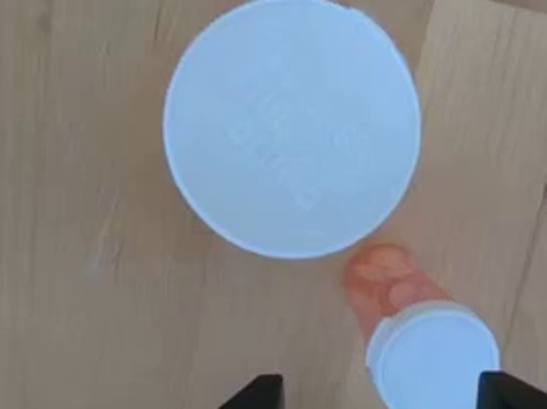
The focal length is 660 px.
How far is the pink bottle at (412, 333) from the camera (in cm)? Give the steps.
Physical size ≈ 2.2 cm
Edge pixels: (371, 375), (449, 298)
Apparent size = √((449 - 371)² + (375 - 298)²) = 110 px
Distance from the camera = focal length × physical size / apparent size = 660 × 2.2 / 110 = 13.2 cm
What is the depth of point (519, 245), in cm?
19.3
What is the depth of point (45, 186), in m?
0.175
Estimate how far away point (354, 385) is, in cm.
20.2
